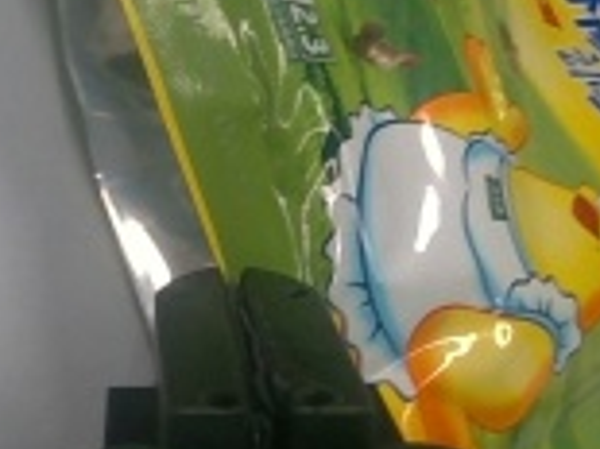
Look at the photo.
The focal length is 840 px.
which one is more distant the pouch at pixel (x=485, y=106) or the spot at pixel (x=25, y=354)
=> The pouch at pixel (x=485, y=106), by depth.
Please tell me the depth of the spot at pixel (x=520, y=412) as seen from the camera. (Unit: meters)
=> Depth: 0.123m.
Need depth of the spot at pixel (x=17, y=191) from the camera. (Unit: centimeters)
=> I'd estimate 11.9cm.
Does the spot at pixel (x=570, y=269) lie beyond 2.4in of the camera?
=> yes
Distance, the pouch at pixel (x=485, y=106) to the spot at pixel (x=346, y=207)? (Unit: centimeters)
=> About 4.0cm, straight-line.
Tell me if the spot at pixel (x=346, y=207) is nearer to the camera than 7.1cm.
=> no
